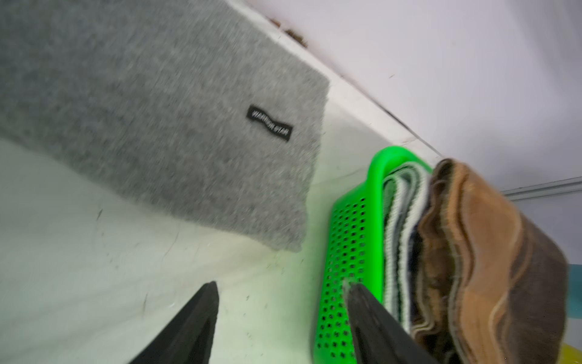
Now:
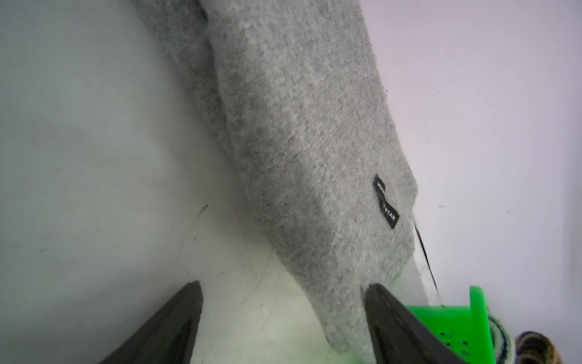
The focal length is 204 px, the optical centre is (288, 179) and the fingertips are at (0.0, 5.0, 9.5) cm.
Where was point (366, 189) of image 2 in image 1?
[237, 125]
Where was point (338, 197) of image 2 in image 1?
[194, 153]
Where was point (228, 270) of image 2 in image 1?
[143, 240]
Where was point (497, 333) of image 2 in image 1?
[398, 179]
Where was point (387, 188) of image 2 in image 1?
[273, 109]
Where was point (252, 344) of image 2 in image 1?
[186, 272]
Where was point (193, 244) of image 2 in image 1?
[103, 237]
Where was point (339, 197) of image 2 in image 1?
[196, 152]
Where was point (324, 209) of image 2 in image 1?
[182, 170]
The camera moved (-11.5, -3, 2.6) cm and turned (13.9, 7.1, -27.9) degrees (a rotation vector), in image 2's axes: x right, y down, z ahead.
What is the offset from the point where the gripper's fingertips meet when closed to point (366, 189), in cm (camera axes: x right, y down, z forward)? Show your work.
In image 1: (237, 125)
Lens distortion: small
With the camera's turn undone = (237, 125) rotated by (-13.9, -7.1, 27.9) degrees = (233, 150)
Disparity in x = 233 − 366 = -133 px
Pixels from centre = 233 − 288 = -55 px
Depth = (focal length × move right − pixels from centre × move ahead) ÷ disparity = (204 × (-11.5) − (-55) × 2.6) ÷ (-133) = (-2346 − (-143)) ÷ (-133) = -2203 ÷ (-133) = 16.6 cm
Right of the camera = (x − centre x) × depth ÷ focal length = (366 − 288) × 16.6 ÷ 204 = 6.3 cm
Down from the camera = (y − centre y) × depth ÷ focal length = (189 − 179) × 16.6 ÷ 204 = 0.8 cm
Offset = (right, down, depth) − fingertips = (6.3, 0.8, 16.6) − (0.0, 5.0, 9.5) = (6.3, -4.2, 7.1) cm
Between the fingers? no
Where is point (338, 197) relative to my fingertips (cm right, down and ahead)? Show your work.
In image 1: (194, 153)
Lens distortion: small
With the camera's turn undone = (194, 153) rotated by (-13.9, -7.1, 27.9) degrees = (178, 152)
Disparity in x = 178 − 338 = -160 px
Pixels from centre = 178 − 288 = -110 px
Depth = (focal length × move right − pixels from centre × move ahead) ÷ disparity = (204 × (-11.5) − (-110) × 2.6) ÷ (-160) = (-2346 − (-286)) ÷ (-160) = -2060 ÷ (-160) = 12.9 cm
Right of the camera = (x − centre x) × depth ÷ focal length = (338 − 288) × 12.9 ÷ 204 = 3.2 cm
Down from the camera = (y − centre y) × depth ÷ focal length = (197 − 179) × 12.9 ÷ 204 = 1.1 cm
Offset = (right, down, depth) − fingertips = (3.2, 1.1, 12.9) − (0.0, 5.0, 9.5) = (3.2, -3.9, 3.4) cm
Between the fingers? no
